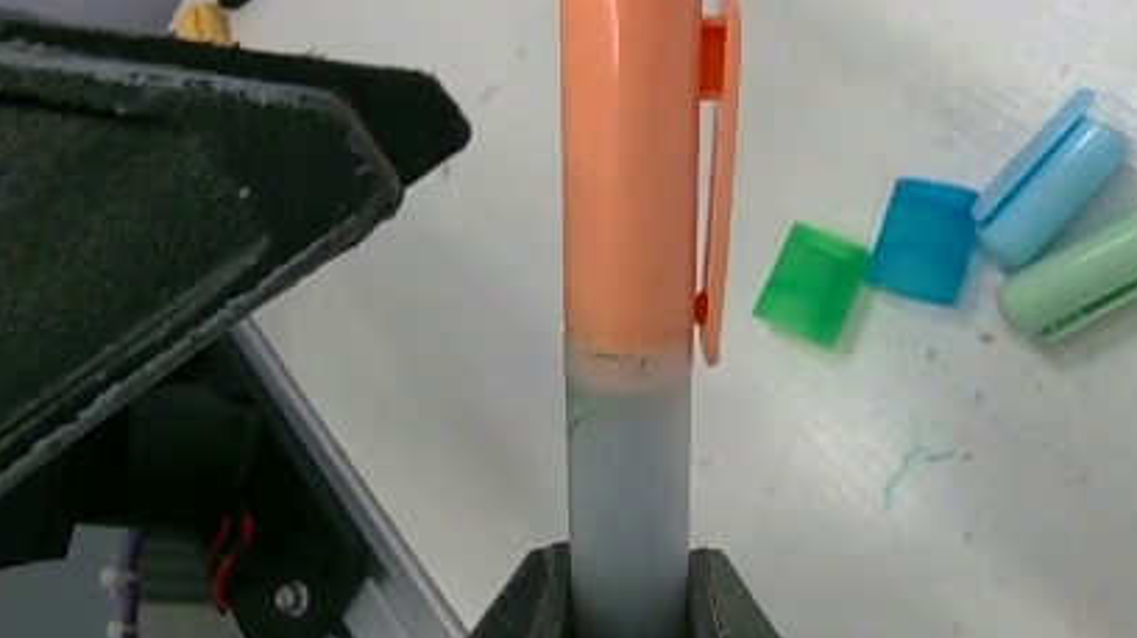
Give a pixel on a green cap, and its distance along the optical axis in meters. <812, 282>, 0.310 m
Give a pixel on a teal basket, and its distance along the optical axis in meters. Can't see any teal basket
Point to the light blue cap, then give the depth in meters. <1049, 176>, 0.264 m
mint cap visible? Write 1 for yes and 0 for no. 1
